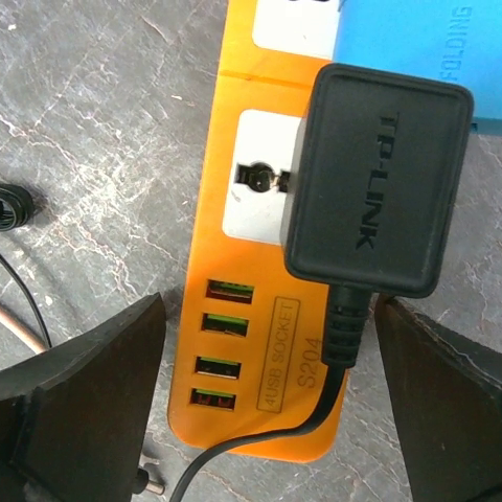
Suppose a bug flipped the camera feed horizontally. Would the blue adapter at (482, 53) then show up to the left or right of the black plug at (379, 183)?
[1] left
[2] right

[1]

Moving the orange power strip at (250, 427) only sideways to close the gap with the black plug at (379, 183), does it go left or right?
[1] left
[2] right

[2]

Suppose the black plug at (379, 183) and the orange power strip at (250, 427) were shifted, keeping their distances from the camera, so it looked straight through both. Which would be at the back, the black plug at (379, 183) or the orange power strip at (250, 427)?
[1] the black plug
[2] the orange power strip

[2]

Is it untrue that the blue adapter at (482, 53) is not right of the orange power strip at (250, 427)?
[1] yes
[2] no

[1]

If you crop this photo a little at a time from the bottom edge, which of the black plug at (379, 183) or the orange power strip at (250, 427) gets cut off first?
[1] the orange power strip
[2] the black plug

[1]

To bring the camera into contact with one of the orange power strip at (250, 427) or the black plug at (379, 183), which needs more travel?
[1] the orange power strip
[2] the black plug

[1]

